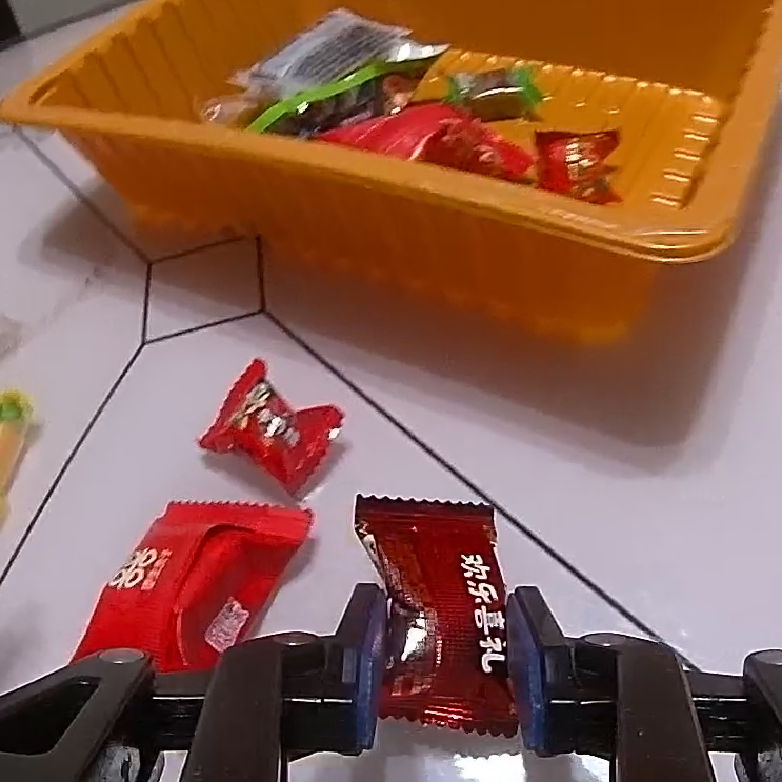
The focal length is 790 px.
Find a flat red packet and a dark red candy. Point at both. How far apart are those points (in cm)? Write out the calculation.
Flat red packet: pixel (196, 584), depth ≈ 17.3 cm
Dark red candy: pixel (443, 616), depth ≈ 14.2 cm
Offset across the image ≈ 5.8 cm
Depth offset = 17.3 - 14.2 = 3.1 cm
Total distance = √(offset across the image² + depth offset²) = √(5.8² + 3.1²) = 6.6 cm
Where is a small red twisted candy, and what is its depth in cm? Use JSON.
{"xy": [272, 432], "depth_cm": 20.8}
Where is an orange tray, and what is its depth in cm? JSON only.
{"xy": [754, 132], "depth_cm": 18.9}
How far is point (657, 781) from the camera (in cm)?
6.5
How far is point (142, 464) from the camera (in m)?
0.229
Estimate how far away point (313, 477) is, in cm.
21.9
